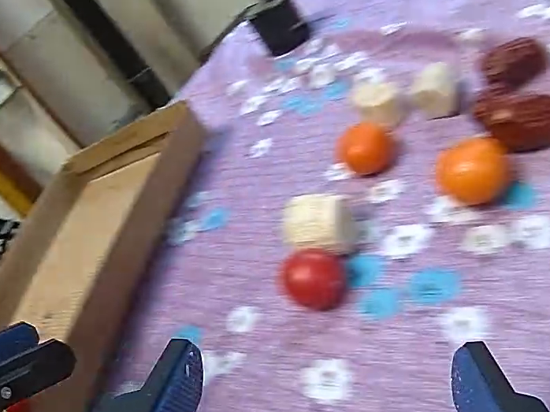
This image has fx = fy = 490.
If the orange @ (473,172) were picked up and set down at the red tomato @ (311,276), it would have traveled across the image to the left.
Looking at the image, the red tomato @ (311,276) is positioned relative to the tangerine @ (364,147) in this vertical direction: down.
To place the tangerine at the orange @ (473,172), the robot would have to move it horizontally to the right in the image.
The way the red tomato @ (311,276) must go, vertically in the frame, to land at the orange @ (473,172) is up.
